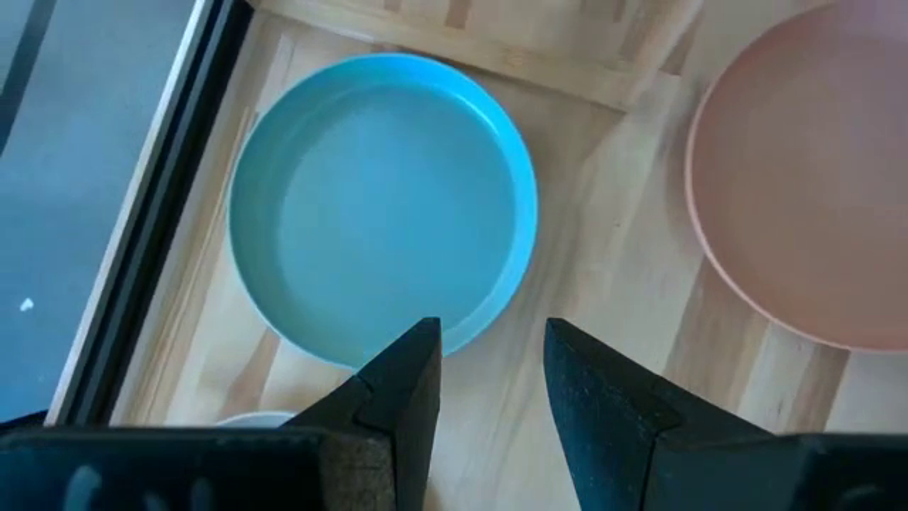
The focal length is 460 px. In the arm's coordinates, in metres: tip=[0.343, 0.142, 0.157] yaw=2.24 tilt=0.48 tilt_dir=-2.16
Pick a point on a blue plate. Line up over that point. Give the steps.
Blue plate: pixel (382, 199)
Spot straight below the gripper: (520, 320)
Offset right in the picture ≈ -0.084 m
Offset up in the picture ≈ 0.075 m
Picture right, in the arm's axes = (cos(yaw), sin(yaw)) = (cos(2.24), sin(2.24)) = (-0.620, 0.784)
Picture up, in the arm's axes = (-sin(yaw), cos(yaw)) = (-0.784, -0.620)
Move = offset right × picture right + offset up × picture up = -0.084 × (-0.620, 0.784) + 0.075 × (-0.784, -0.620) = (-0.007, -0.112) m
Target = tip + move = (0.343, 0.142) + (-0.007, -0.112) = (0.336, 0.030) m
Length of the move = √((-0.007)² + (-0.112)²) = 0.112 m
Lined up before moving (within 0.02 m)? 0.112 ≥ 0.02, so no
